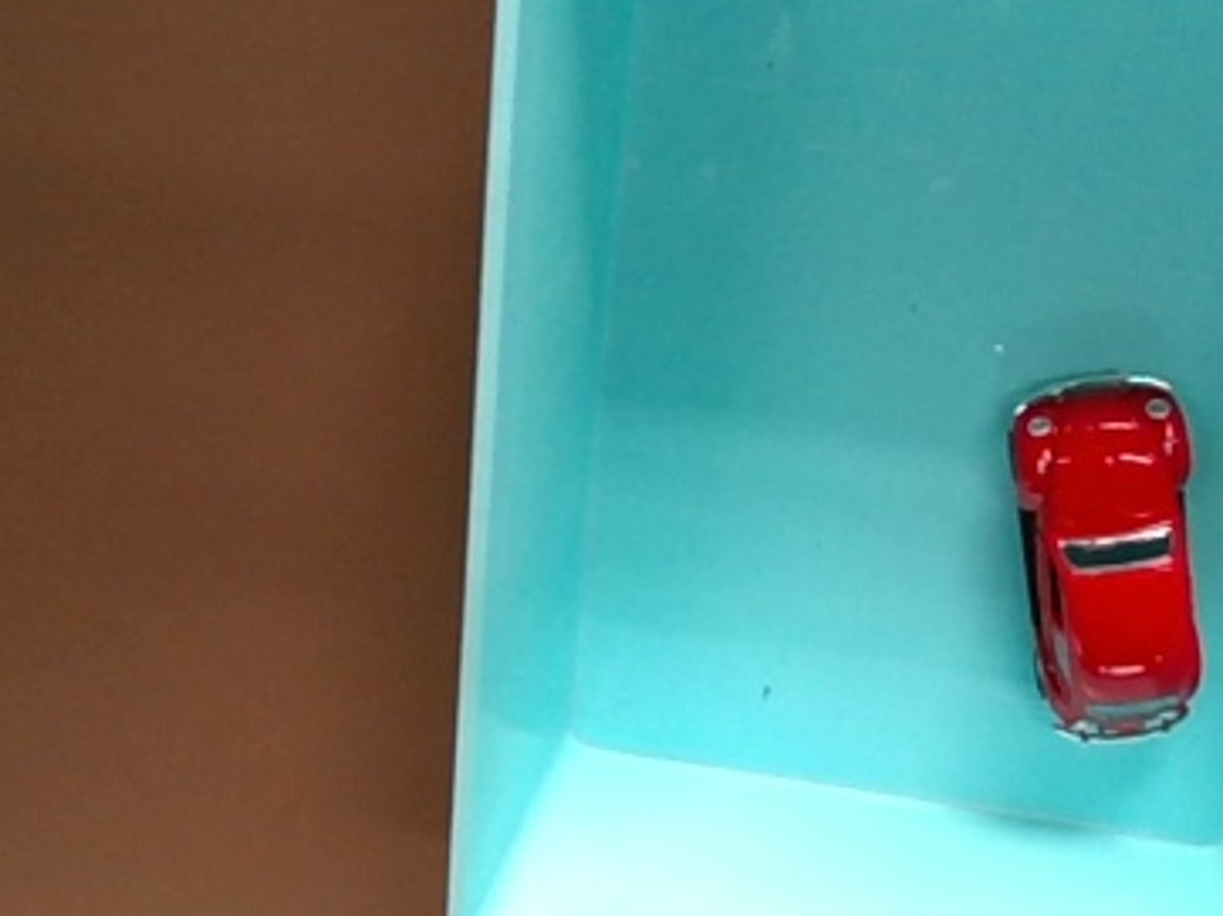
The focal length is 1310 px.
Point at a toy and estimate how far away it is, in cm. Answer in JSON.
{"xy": [1106, 603], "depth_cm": 36.1}
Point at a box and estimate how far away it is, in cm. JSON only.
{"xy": [545, 542], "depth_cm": 35.4}
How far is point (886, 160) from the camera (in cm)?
34.9
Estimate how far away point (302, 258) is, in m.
0.360
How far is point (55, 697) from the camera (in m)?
0.425
